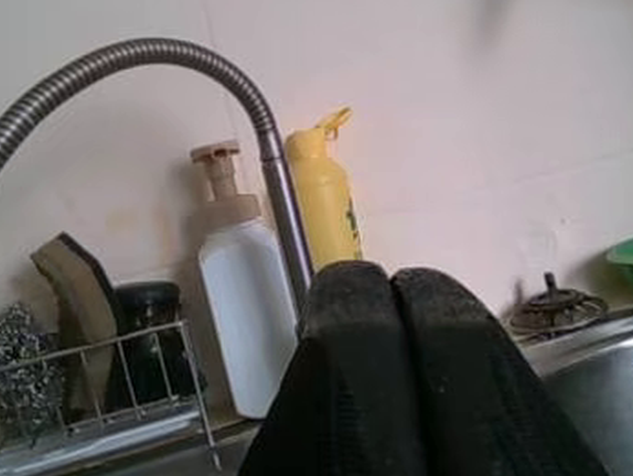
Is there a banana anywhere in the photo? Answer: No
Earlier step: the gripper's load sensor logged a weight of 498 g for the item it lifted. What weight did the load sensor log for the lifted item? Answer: 498 g
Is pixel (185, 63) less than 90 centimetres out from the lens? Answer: yes
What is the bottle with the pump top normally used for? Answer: Dispensing liquid or foam, such as soap
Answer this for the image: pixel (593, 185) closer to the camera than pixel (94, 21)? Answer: no
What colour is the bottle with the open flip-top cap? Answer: Yellow
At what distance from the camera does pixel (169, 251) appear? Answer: about 54.0 centimetres
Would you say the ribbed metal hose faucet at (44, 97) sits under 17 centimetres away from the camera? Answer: no
